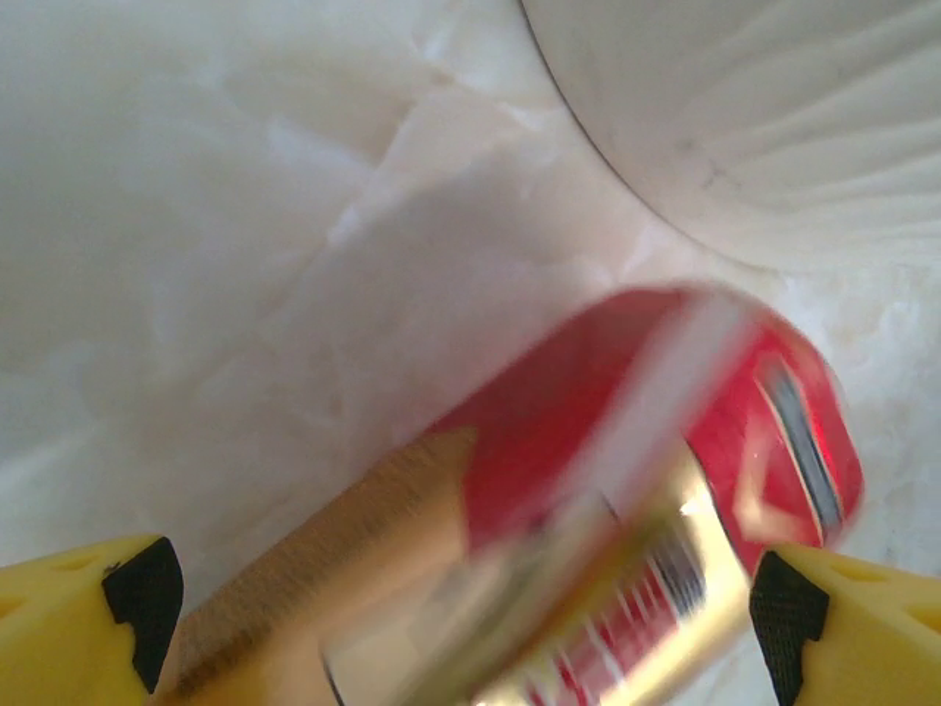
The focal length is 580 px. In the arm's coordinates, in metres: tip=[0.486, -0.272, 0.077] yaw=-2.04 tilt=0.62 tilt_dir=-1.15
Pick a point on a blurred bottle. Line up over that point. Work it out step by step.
Blurred bottle: at (618, 502)
Going straight down, the gripper lands at: (465, 568)
Offset right in the image: about 0.025 m
Offset up in the image: about 0.010 m
Image right, in the arm's axes = (cos(yaw), sin(yaw)) = (cos(-2.04), sin(-2.04)) = (-0.452, -0.892)
Image up, in the arm's axes = (-sin(yaw), cos(yaw)) = (0.892, -0.452)
Move = offset right * image right + offset up * image up = 0.025 * (-0.452, -0.892) + 0.010 * (0.892, -0.452) = (-0.002, -0.027) m
New position = tip + move = (0.486, -0.272) + (-0.002, -0.027) = (0.484, -0.299) m
Length of the move = sqrt((-0.002)^2 + (-0.027)^2) = 0.027 m
Lined up before the move (within 0.02 m)? 0.027 >= 0.02, so no
